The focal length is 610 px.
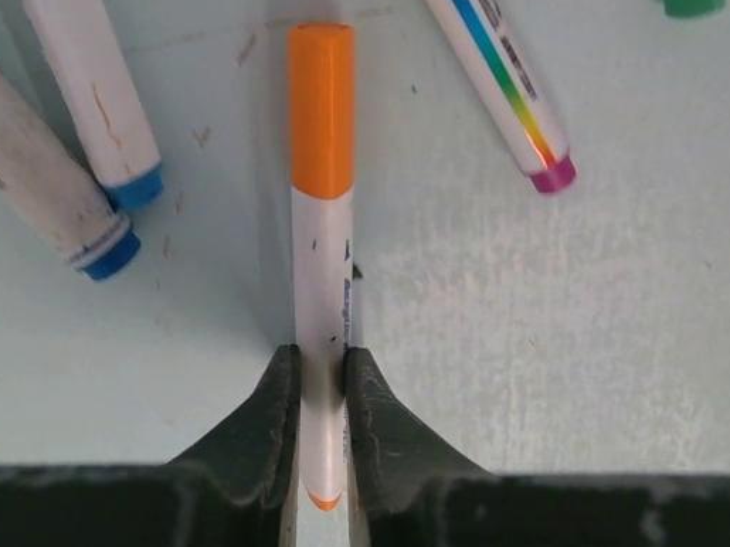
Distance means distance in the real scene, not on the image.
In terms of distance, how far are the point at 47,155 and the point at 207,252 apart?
39mm

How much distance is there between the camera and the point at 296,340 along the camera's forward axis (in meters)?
0.14

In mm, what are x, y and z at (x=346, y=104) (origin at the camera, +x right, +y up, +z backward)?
(-4, 31, -112)

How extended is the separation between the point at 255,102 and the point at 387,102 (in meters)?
0.03

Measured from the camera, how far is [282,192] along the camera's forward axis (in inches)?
5.14

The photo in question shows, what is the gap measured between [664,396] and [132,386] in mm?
147

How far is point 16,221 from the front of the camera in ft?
0.41

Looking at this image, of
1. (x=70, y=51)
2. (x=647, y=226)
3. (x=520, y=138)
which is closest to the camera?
(x=70, y=51)

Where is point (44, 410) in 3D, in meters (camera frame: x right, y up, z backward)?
(-0.083, -0.035, -0.153)

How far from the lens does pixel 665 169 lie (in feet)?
0.46

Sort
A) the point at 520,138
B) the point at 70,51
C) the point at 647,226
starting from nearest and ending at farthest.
the point at 70,51 → the point at 520,138 → the point at 647,226

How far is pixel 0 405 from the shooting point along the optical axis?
151 mm

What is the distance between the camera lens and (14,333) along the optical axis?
140mm

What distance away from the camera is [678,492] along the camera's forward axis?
35mm

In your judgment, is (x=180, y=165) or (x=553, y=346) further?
(x=553, y=346)

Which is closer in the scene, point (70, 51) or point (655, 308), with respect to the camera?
point (70, 51)

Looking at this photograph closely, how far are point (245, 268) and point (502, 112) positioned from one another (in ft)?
0.21

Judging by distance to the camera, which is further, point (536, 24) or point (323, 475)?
point (323, 475)

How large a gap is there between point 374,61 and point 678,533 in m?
0.10

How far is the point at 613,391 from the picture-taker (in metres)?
0.17

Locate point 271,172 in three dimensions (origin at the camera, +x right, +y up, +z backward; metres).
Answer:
(-0.020, 0.021, -0.128)

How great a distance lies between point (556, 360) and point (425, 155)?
0.232 ft

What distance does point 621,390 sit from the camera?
0.17 metres
